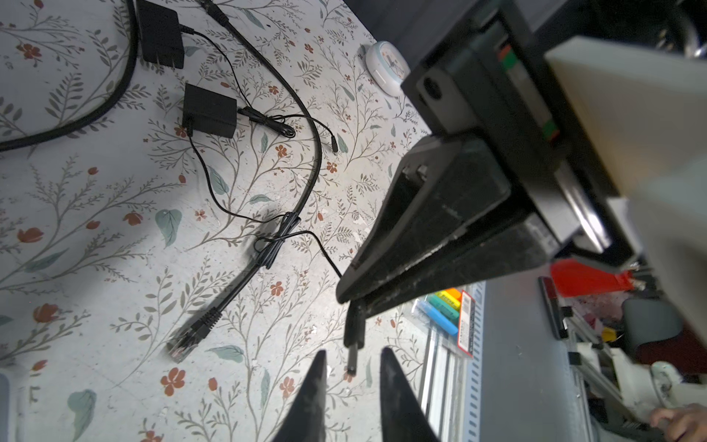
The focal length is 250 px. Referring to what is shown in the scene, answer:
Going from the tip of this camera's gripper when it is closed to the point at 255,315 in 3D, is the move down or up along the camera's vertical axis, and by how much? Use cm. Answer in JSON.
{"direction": "down", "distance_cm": 3.6}

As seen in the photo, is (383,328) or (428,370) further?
(428,370)

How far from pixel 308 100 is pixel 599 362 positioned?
1.02 m

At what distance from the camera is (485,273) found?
0.09 m

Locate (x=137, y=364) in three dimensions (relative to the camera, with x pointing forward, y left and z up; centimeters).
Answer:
(18.7, 16.3, -10.1)

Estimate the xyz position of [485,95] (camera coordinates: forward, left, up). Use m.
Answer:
(0.076, -0.041, 0.036)

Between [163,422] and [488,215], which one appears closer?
[488,215]

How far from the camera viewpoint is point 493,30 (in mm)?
75

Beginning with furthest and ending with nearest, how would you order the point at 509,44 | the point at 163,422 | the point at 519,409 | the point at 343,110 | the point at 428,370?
the point at 519,409, the point at 343,110, the point at 428,370, the point at 163,422, the point at 509,44

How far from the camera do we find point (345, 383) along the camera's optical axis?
0.909ft

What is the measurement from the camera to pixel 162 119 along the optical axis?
251 millimetres

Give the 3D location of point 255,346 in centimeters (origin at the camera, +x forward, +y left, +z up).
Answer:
(23.7, 9.3, -11.1)

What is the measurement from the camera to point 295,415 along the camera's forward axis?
6.4 cm

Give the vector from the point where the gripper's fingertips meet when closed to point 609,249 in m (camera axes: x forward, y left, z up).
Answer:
(0.002, -0.100, 0.041)

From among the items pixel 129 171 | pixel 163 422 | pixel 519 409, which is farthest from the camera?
pixel 519 409

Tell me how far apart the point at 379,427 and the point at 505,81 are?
0.34 m

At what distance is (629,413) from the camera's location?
71.9 cm

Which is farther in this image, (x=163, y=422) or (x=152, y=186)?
(x=152, y=186)

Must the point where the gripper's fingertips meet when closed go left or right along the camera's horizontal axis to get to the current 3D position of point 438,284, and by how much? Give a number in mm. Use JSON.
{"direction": "right", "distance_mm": 33}

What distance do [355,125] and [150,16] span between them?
0.28m

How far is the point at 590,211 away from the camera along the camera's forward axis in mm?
90

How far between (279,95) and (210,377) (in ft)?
1.06

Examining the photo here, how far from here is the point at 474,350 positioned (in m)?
0.43

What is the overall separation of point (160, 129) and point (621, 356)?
1.24 m

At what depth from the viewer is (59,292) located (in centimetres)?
17.6

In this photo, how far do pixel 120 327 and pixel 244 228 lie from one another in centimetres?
11.9

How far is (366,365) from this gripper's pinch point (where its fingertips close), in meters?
0.23
